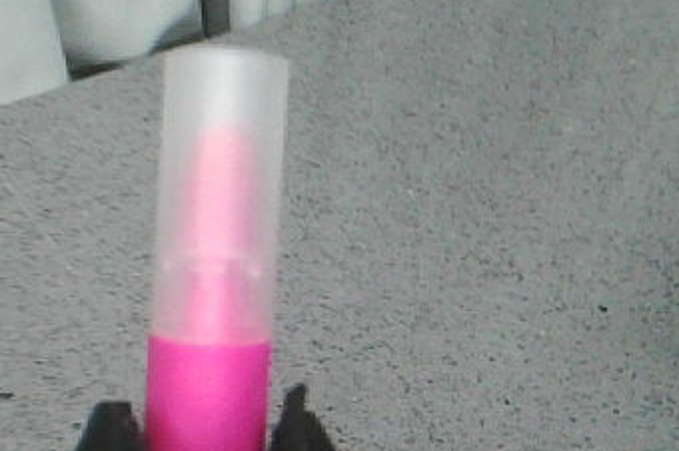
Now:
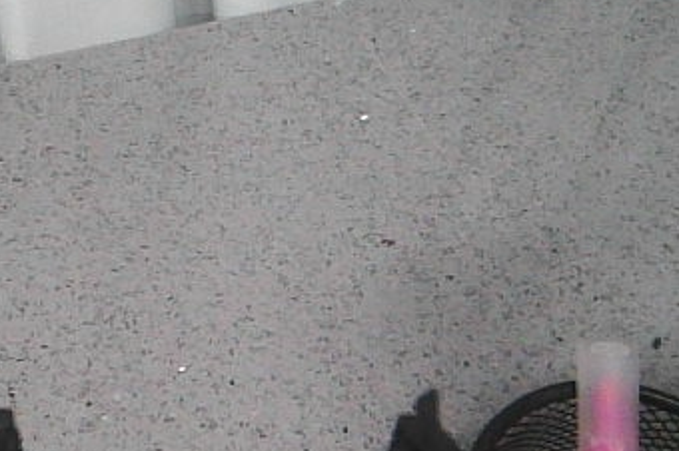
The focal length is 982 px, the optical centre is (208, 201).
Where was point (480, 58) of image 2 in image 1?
[118, 161]
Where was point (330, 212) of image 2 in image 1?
out of view
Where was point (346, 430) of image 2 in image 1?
out of view
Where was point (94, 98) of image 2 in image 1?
out of view
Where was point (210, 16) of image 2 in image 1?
out of view
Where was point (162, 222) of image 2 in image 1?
out of view
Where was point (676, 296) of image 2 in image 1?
[328, 401]
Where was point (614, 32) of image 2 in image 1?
hidden
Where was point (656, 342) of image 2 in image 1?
out of view
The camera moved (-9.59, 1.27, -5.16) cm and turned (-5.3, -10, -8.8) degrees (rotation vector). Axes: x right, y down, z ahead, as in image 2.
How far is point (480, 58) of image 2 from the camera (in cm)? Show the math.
In image 1: (118, 161)
Lens distortion: small
With the camera's turn undone = (118, 161) rotated by (5.3, 10, 8.8) degrees = (304, 69)
Parallax in x = 304 - 480 = -176 px
Pixels from centre = 304 - 208 = 96 px
Depth = (focal length * move right - pixels from centre * move ahead) / parallax = (982 * (-9.59) - 96 * (-5.16)) / (-176) = (-9417.38 - (-495.36)) / (-176) = -8922.02 / (-176) = 50.7 cm
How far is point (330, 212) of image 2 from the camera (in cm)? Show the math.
In image 1: out of view, so can't triangulate
Estimated depth: about 43.6 cm
